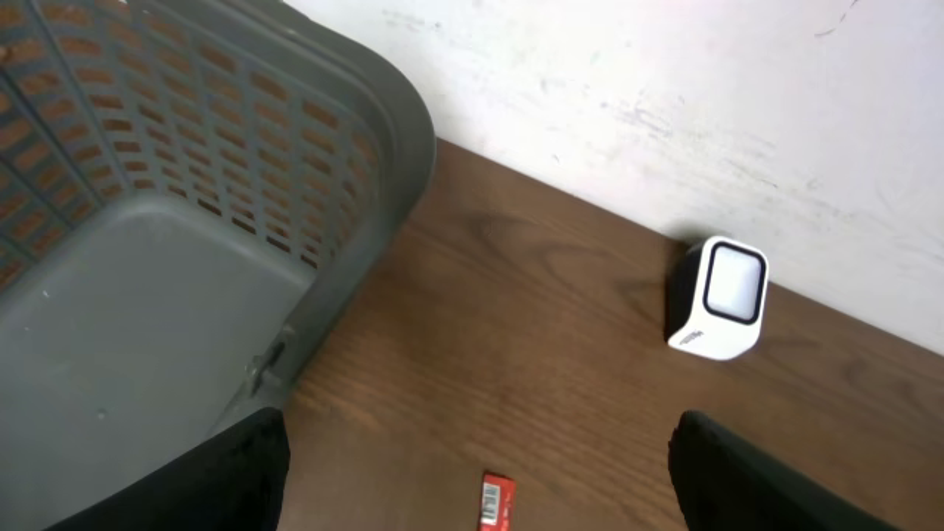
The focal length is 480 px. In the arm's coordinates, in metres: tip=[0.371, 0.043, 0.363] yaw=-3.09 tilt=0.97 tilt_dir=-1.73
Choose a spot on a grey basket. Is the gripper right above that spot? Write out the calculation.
Grey basket: at (217, 140)
Spot straight below the gripper: (350, 495)
Error right in the image ≈ -0.141 m
Error up in the image ≈ 0.247 m
Image right, in the arm's axes = (cos(yaw), sin(yaw)) = (cos(-3.09), sin(-3.09)) = (-0.999, -0.052)
Image up, in the arm's axes = (-sin(yaw), cos(yaw)) = (0.052, -0.999)
Move = error right × image right + error up × image up = -0.141 × (-0.999, -0.052) + 0.247 × (0.052, -0.999) = (0.154, -0.239) m
New position = tip + move = (0.371, 0.043) + (0.154, -0.239) = (0.525, -0.196) m
Distance to move = √(0.154² + (-0.239)²) = 0.284 m
Lined up (within 0.02 m)? 0.284 ≥ 0.02, so no
